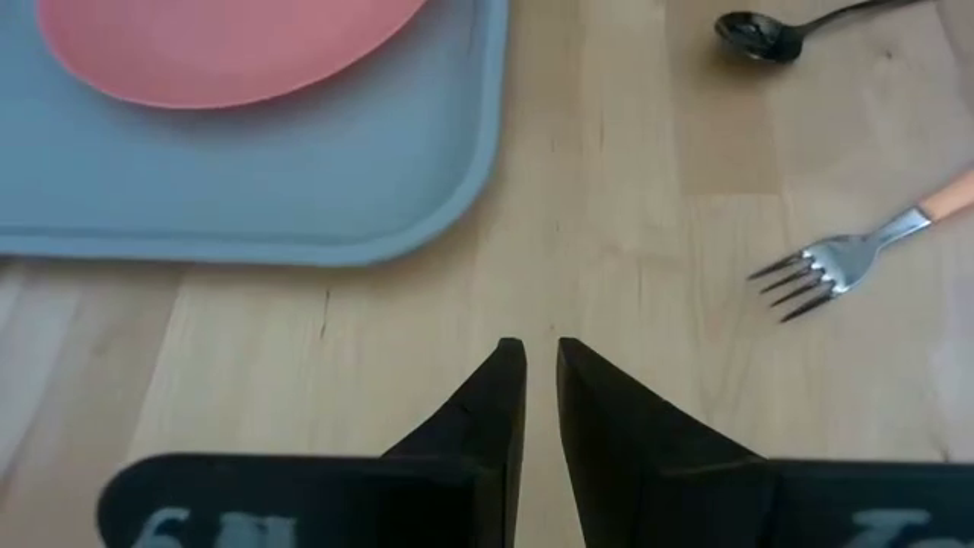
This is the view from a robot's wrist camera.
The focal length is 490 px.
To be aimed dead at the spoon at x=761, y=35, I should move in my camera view up.
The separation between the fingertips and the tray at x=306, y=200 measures 18.3 cm.
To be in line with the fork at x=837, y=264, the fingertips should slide 14.3 cm right.
